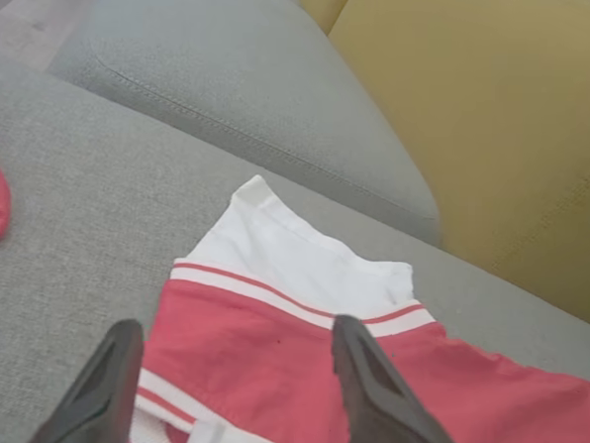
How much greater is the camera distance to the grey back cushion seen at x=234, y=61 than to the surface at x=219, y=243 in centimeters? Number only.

39.2

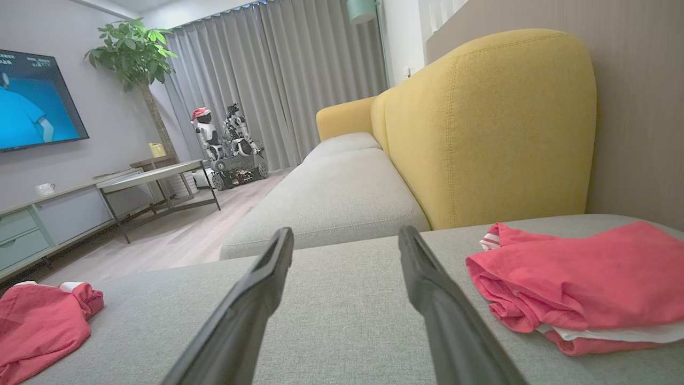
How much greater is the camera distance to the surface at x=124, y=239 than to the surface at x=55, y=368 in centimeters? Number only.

186.2

